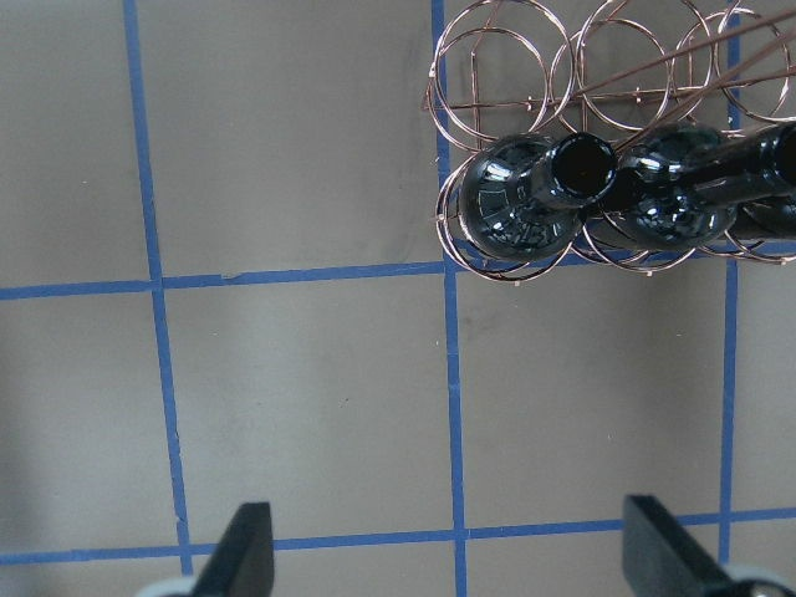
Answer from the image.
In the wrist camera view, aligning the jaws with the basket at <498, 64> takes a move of 6.5 cm right and 21.7 cm up.
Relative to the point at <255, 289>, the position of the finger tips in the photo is lower.
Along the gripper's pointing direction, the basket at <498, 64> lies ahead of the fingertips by 32.1 cm.
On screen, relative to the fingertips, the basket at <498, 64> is higher.
